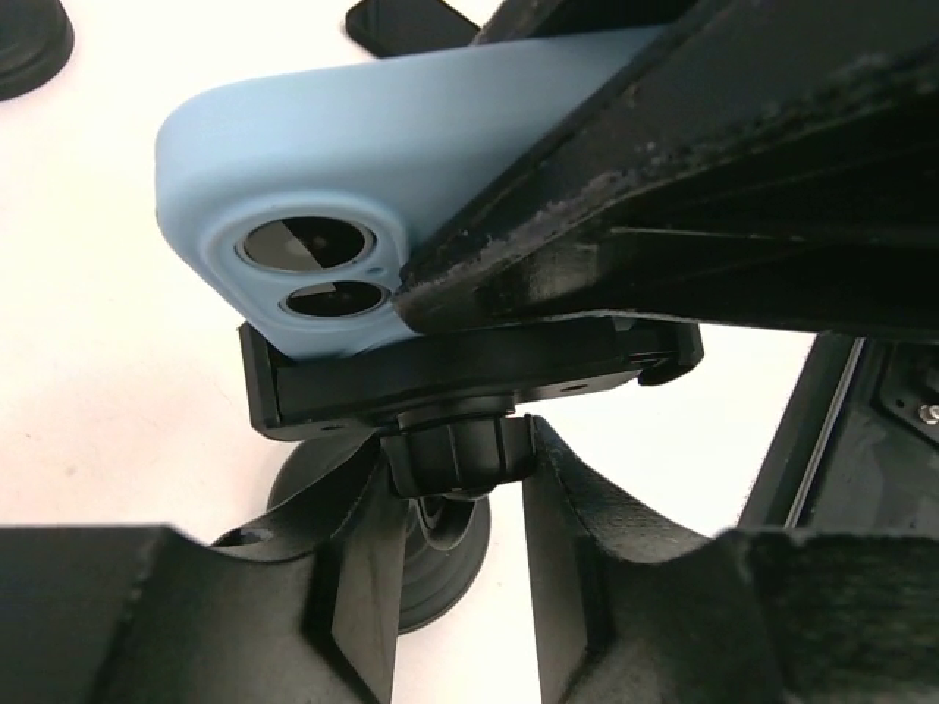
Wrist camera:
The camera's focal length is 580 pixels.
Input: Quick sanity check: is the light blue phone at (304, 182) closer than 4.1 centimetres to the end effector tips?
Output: Nope.
